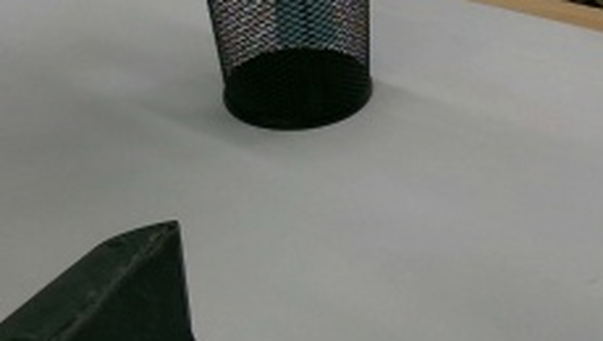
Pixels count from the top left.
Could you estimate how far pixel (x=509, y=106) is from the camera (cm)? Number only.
29.9
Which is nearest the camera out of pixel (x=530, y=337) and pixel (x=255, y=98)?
pixel (x=530, y=337)
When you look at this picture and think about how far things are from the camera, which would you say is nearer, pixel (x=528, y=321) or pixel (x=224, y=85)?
pixel (x=528, y=321)
